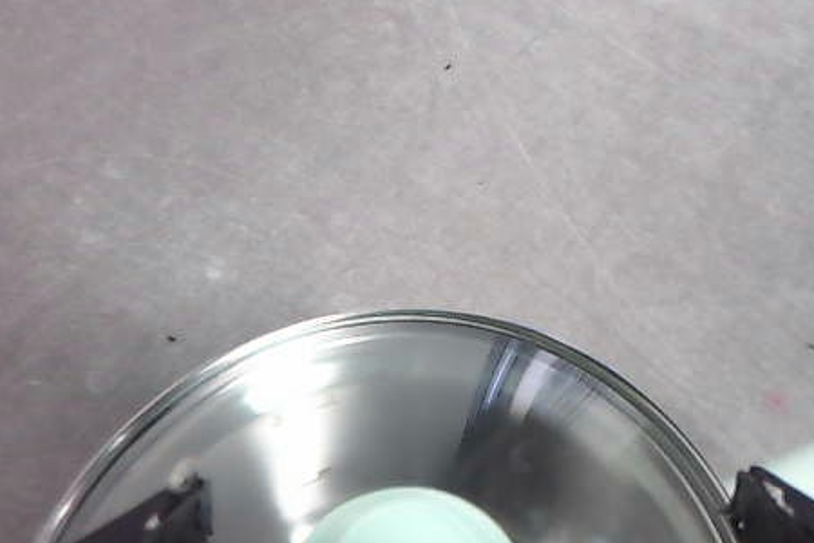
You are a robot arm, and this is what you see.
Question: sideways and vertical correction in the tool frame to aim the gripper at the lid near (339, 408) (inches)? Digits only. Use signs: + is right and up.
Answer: -1.3, -1.0

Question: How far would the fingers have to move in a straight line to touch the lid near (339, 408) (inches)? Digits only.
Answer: 3.3

